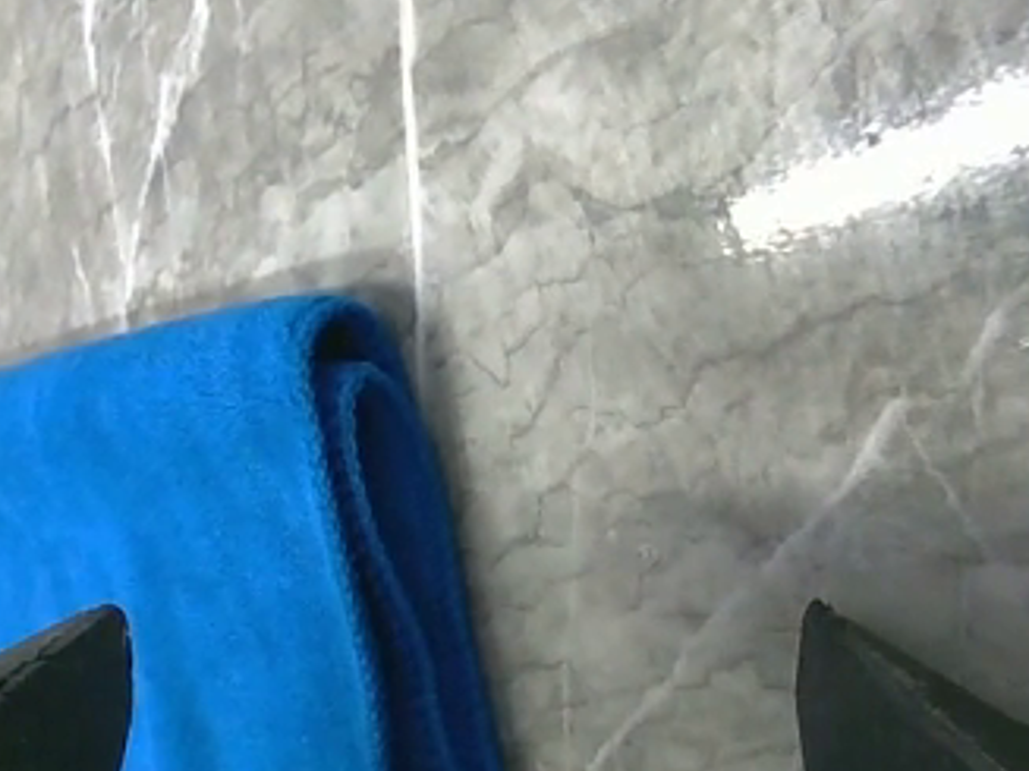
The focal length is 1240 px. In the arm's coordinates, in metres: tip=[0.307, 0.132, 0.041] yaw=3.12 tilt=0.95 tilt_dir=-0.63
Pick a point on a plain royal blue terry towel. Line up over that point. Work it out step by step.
Plain royal blue terry towel: at (215, 473)
Spot straight below the gripper: (650, 564)
Error right in the picture ≈ -0.090 m
Error up in the picture ≈ -0.009 m (measured in the arm's xy plane; from this camera angle, the point appears above the landing spot)
Picture right, in the arm's axes = (cos(yaw), sin(yaw)) = (cos(3.12), sin(3.12)) = (-1.000, 0.022)
Picture up, in the arm's axes = (-sin(yaw), cos(yaw)) = (-0.022, -1.000)
Move = error right × picture right + error up × picture up = -0.090 × (-1.000, 0.022) + (-0.009) × (-0.022, -1.000) = (0.090, 0.007) m
Target = tip + move = (0.307, 0.132) + (0.090, 0.007) = (0.397, 0.139) m
Length of the move = √(0.090² + 0.007²) = 0.090 m
Lined up before the move (within 0.02 m)? 0.090 ≥ 0.02, so no
